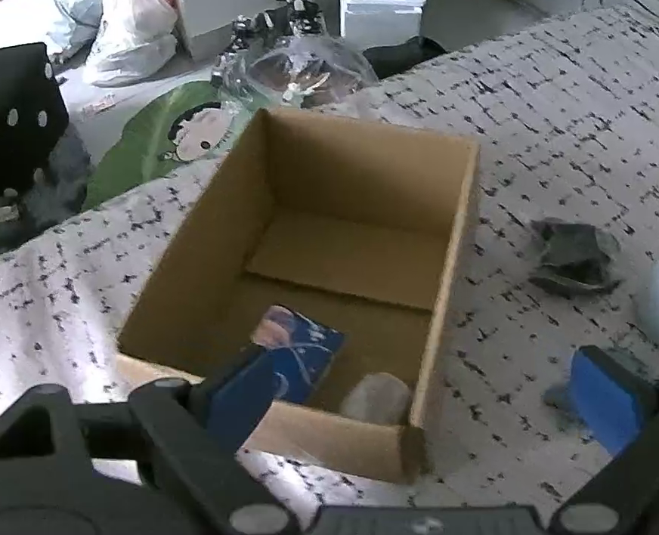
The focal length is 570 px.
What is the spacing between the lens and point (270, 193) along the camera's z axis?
419mm

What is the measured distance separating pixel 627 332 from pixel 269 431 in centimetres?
24.8

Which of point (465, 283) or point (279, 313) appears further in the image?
point (465, 283)

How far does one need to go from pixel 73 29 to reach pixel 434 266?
1.39 m

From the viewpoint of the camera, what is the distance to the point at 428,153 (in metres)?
0.36

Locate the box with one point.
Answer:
[447, 245]

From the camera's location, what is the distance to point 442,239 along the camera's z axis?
404 mm

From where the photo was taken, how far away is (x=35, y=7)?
170.0 centimetres

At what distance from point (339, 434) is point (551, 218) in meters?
0.27

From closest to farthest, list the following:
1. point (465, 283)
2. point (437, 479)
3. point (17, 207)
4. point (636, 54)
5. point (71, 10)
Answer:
point (437, 479) → point (465, 283) → point (636, 54) → point (17, 207) → point (71, 10)

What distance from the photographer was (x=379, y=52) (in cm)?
125.0

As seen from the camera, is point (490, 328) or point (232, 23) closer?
point (490, 328)

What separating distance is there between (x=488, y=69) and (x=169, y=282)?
384 mm

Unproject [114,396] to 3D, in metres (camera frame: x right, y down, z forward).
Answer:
(-0.146, 0.087, 0.353)

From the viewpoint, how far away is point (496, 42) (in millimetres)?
551

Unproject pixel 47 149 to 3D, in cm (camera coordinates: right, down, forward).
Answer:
(-65.4, -25.0, 115.1)

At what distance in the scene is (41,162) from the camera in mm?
1140

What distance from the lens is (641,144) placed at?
449 millimetres
